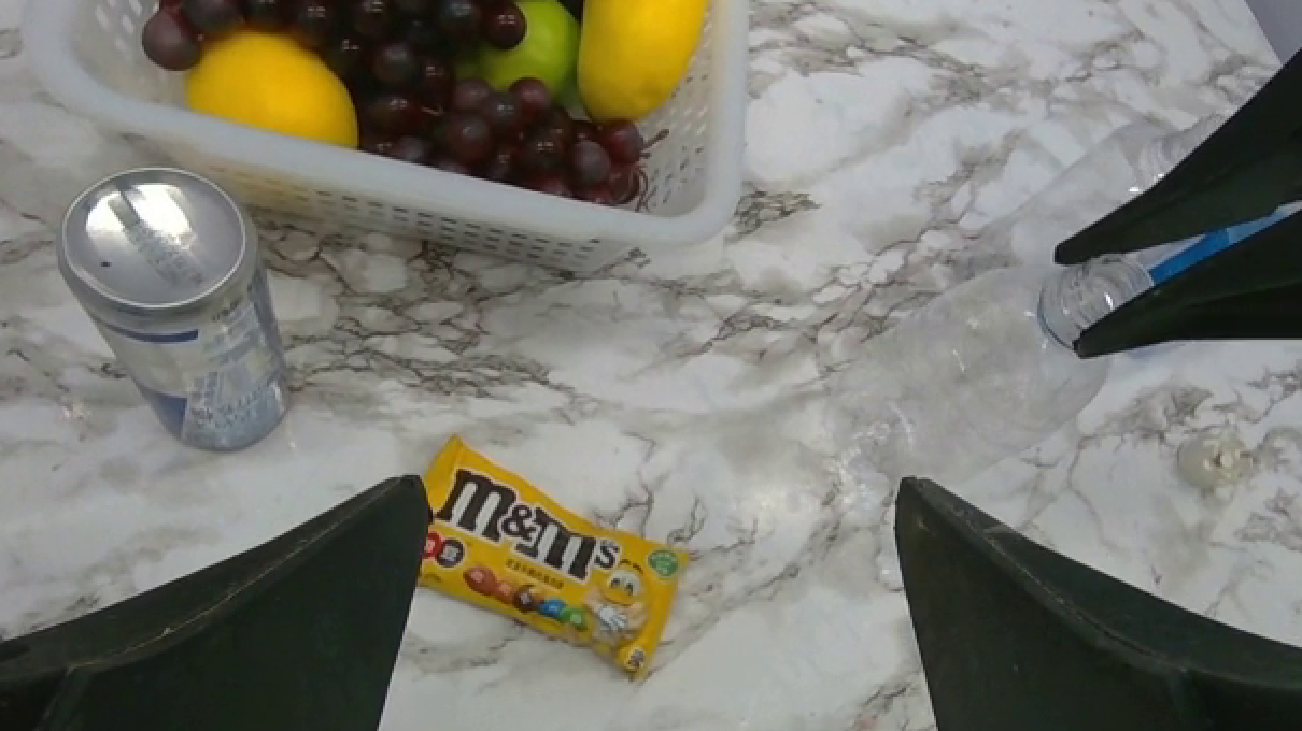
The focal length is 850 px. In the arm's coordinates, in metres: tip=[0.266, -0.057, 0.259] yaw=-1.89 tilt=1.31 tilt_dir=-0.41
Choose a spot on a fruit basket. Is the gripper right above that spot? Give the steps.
Fruit basket: at (91, 5)
Going straight down, the gripper lands at: (487, 656)
Offset right in the image ~ -0.174 m
Offset up in the image ~ 0.208 m
Image right, in the arm's axes = (cos(yaw), sin(yaw)) = (cos(-1.89), sin(-1.89)) = (-0.314, -0.949)
Image up, in the arm's axes = (-sin(yaw), cos(yaw)) = (0.949, -0.314)
Move = offset right * image right + offset up * image up = -0.174 * (-0.314, -0.949) + 0.208 * (0.949, -0.314) = (0.252, 0.100) m
New position = tip + move = (0.266, -0.057) + (0.252, 0.100) = (0.518, 0.043) m
Length of the move = sqrt(0.252**2 + 0.100**2) = 0.271 m
Lined up (within 0.02 m)? 0.271 >= 0.02, so no
